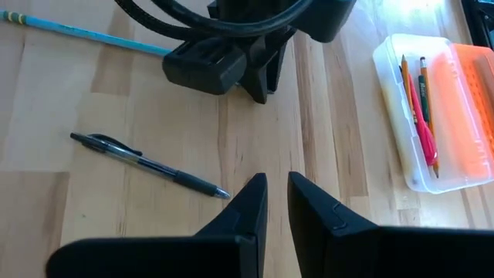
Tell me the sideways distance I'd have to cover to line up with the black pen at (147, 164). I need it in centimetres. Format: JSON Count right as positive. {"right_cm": -9.9}
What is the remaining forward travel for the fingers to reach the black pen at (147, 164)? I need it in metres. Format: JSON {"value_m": 0.098}
